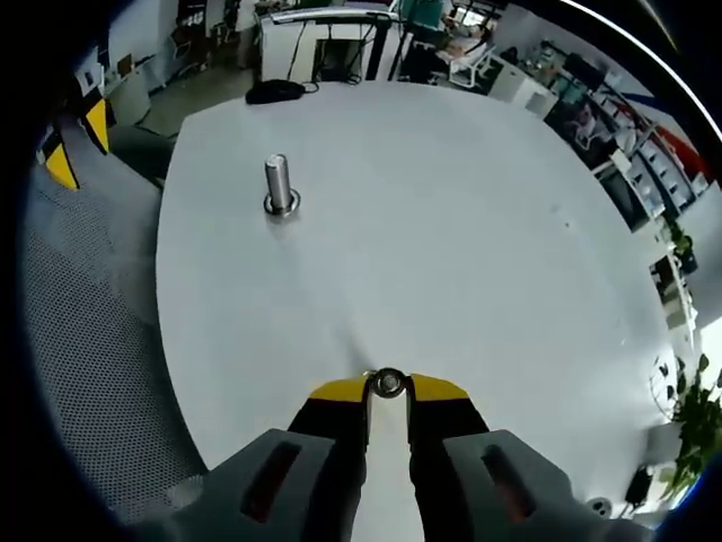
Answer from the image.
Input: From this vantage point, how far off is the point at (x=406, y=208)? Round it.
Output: about 25 centimetres
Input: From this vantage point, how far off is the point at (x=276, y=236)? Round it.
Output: about 20 centimetres
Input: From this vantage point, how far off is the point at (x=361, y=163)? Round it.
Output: about 27 centimetres
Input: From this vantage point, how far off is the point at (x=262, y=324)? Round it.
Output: about 17 centimetres
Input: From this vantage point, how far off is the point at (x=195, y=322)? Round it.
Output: about 15 centimetres
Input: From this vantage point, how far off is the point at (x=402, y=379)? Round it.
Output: about 12 centimetres
